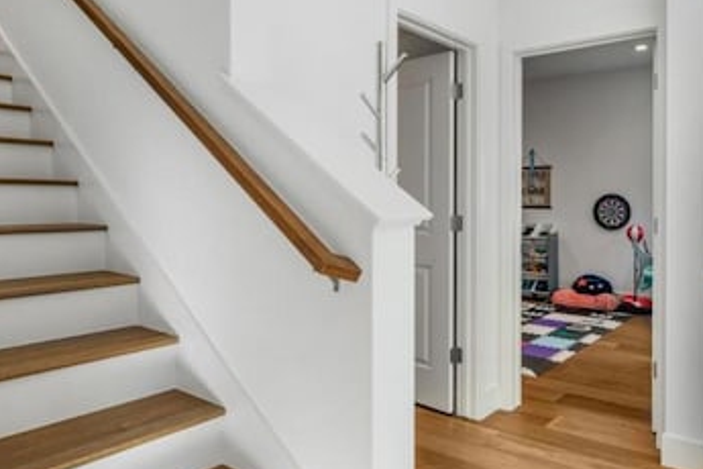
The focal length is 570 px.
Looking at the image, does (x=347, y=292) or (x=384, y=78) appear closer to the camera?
(x=347, y=292)

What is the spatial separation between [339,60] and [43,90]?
4.67 ft

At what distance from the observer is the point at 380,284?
1567 mm

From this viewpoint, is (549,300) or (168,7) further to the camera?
(549,300)

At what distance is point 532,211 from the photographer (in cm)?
746

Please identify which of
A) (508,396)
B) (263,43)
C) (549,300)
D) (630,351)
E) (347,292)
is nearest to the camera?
(347,292)

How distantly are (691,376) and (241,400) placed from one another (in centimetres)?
205

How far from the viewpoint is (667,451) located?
266cm

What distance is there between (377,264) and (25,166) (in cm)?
188

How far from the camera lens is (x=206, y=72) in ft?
6.38

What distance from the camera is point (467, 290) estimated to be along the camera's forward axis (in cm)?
330

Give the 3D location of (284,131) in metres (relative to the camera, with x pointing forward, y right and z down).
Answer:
(1.72, -0.20, -0.31)

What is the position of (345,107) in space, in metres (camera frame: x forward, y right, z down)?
(2.39, -0.02, -0.54)

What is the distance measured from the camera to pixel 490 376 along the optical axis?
342cm

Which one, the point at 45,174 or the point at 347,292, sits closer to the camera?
the point at 347,292

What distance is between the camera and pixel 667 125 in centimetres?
260

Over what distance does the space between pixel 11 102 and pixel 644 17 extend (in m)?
3.21

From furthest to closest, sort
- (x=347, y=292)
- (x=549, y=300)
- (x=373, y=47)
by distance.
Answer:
1. (x=549, y=300)
2. (x=373, y=47)
3. (x=347, y=292)

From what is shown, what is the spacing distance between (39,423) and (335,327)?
0.90 meters

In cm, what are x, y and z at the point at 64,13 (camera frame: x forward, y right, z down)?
(256, -125, -98)

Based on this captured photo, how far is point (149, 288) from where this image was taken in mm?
2188

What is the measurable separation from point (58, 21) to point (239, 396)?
1880mm

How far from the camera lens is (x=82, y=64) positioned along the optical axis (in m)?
2.48
